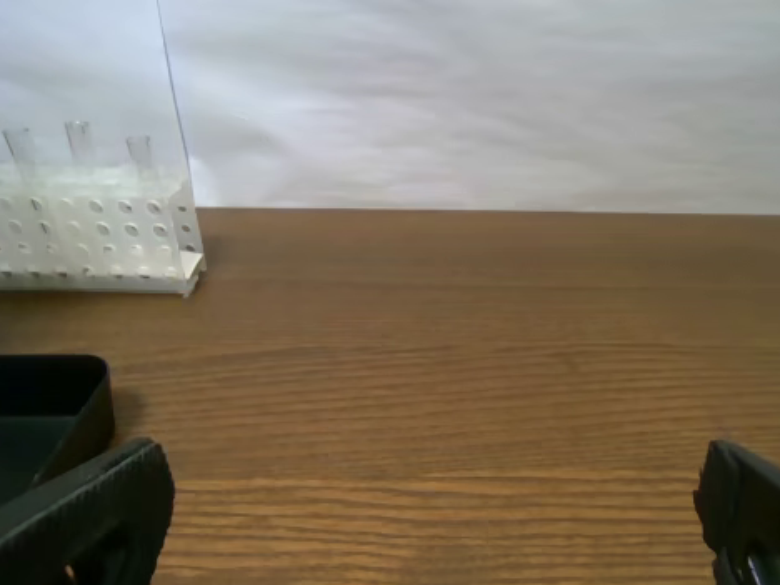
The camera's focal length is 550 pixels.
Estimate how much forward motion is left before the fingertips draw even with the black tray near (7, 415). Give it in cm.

14.8 cm

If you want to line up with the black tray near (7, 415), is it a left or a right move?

Left

